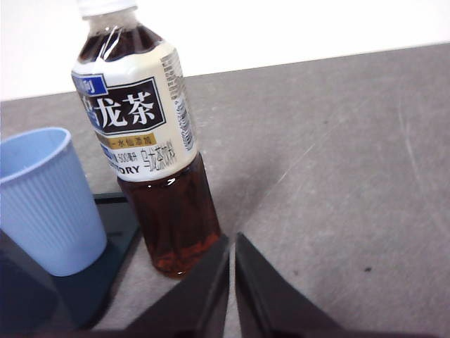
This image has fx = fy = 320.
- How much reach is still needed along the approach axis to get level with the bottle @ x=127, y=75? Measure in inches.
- 2.7 inches
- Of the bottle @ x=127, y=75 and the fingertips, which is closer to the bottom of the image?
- the fingertips
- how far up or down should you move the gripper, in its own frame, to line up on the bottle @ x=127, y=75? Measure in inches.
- up 2.2 inches
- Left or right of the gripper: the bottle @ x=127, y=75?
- left
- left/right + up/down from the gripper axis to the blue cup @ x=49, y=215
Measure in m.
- left 0.139 metres and down 0.049 metres
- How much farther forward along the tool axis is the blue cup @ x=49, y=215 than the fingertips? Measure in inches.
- 4.3 inches
